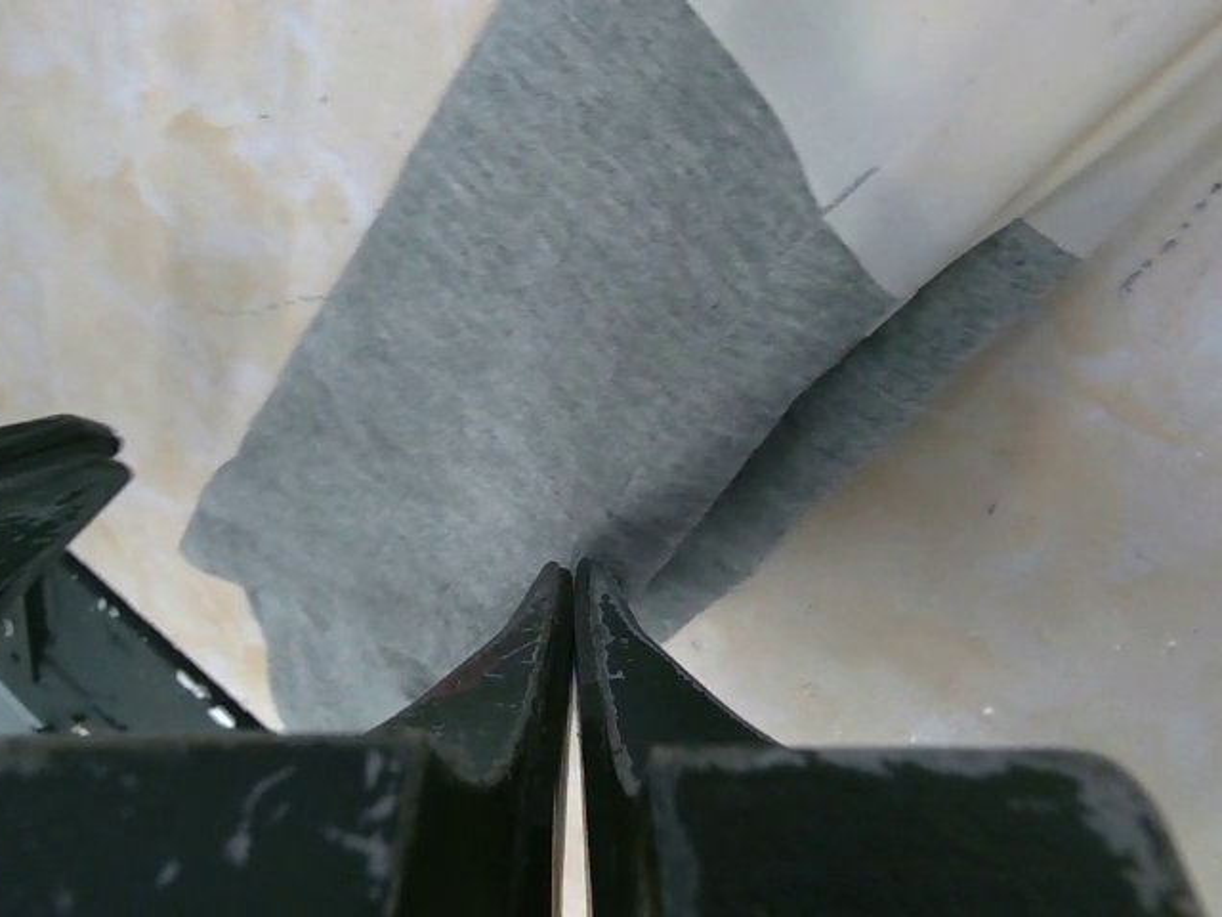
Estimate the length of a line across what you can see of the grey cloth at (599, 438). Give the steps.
Physical size ≈ 9.0 cm
Edge pixels: (345, 271), (768, 549)
Apparent size = √((768 − 345)² + (549 − 271)²) = 506 px
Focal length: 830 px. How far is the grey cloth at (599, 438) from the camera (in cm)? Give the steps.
Depth = focal length × physical size ÷ apparent size = 830 × 9.0 ÷ 506 = 14.8 cm
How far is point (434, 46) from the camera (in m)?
0.14
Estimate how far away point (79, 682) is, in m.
0.33
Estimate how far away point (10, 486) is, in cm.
12.7
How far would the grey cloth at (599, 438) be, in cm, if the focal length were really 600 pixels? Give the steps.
Depth = focal length × physical size ÷ apparent size = 600 × 9.0 ÷ 506 = 10.7 cm
